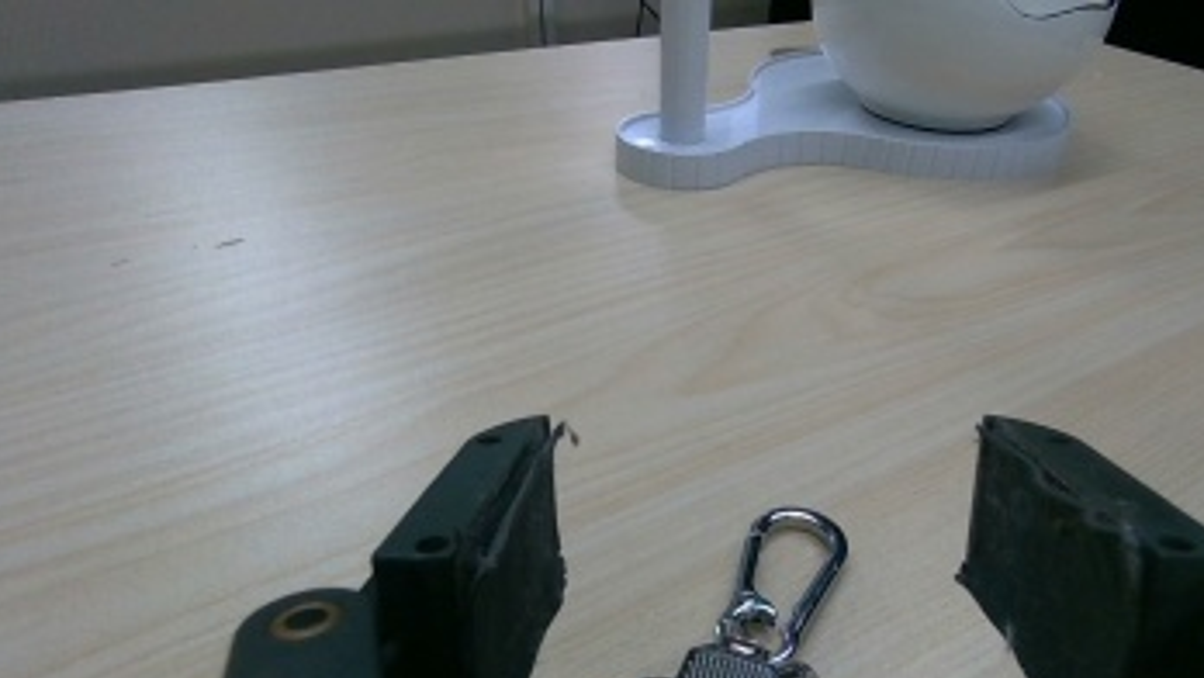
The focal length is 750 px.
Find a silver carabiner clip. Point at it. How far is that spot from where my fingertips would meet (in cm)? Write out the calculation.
Where the fingertips would meet: pixel (769, 465), depth ≈ 11.4 cm
Silver carabiner clip: pixel (749, 614), depth ≈ 14.1 cm
Forward = object depth − fingertip depth = 14.1 − 11.4 = 2.7 cm
Right of the fingertips ≈ -0.2 cm
Down from the fingertips ≈ 3.0 cm
Distance = √(forward² + right² + down²) = √(2.7² + (-0.2)² + 3.0²) = 4.0 cm
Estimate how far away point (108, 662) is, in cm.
13.2
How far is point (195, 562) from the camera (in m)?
0.149
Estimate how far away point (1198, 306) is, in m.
0.258
